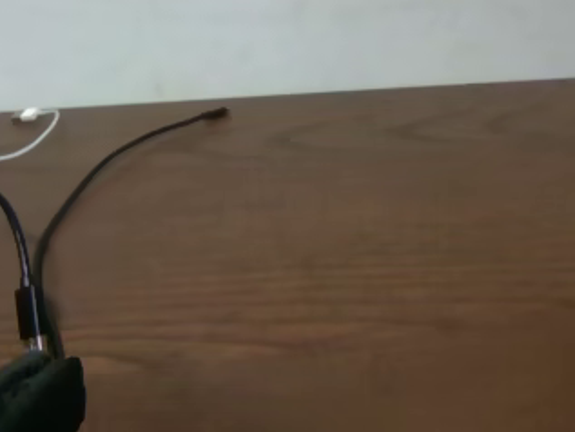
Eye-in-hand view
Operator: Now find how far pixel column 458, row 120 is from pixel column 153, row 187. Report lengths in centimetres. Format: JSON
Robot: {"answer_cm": 28.5}
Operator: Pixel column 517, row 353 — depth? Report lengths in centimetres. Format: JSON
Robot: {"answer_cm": 31.4}
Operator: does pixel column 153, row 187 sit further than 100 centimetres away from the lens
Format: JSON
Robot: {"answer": false}
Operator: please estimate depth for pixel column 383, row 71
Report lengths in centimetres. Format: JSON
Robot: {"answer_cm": 60.2}
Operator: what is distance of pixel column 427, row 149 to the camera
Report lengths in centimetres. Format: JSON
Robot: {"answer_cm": 50.3}
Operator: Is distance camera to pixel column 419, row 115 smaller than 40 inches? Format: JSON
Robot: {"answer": true}
